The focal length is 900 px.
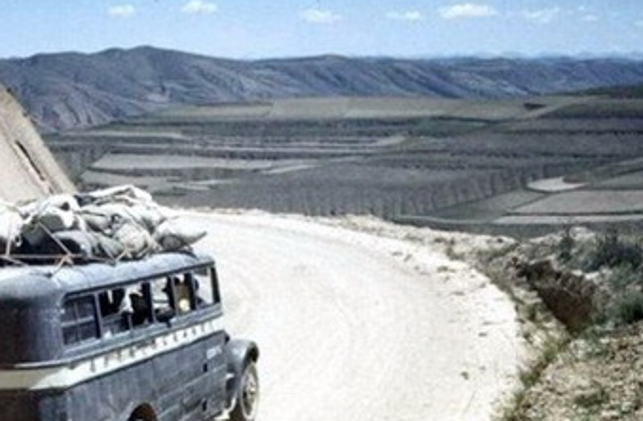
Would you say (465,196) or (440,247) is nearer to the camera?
(440,247)

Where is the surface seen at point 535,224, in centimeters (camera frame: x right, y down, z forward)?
(1045, 66, 4468)

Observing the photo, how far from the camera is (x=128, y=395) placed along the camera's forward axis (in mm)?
9793

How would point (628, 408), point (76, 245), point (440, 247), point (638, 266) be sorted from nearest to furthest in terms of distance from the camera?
point (76, 245)
point (628, 408)
point (638, 266)
point (440, 247)

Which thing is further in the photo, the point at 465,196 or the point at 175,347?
the point at 465,196

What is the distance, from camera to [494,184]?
62074 millimetres

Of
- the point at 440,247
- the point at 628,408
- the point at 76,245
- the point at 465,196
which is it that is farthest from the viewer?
the point at 465,196

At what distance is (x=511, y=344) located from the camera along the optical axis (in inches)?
718

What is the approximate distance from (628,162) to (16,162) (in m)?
53.7

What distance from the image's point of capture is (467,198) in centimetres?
5883

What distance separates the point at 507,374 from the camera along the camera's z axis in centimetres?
1595

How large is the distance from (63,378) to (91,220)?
2990mm

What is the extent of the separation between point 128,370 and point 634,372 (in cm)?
779

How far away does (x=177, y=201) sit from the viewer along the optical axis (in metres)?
58.0

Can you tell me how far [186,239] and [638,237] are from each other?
16395mm

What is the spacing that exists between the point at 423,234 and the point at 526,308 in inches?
507

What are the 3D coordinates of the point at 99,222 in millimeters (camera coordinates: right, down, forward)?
(-2803, 155, 11207)

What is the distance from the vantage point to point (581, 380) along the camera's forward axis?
14.3 meters

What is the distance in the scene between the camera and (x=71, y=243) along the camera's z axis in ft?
33.3

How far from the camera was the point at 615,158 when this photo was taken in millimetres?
71603

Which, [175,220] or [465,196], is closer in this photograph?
[175,220]

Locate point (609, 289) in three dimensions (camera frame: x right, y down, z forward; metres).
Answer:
(6.42, 1.74, 20.56)

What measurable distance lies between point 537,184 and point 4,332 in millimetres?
55125
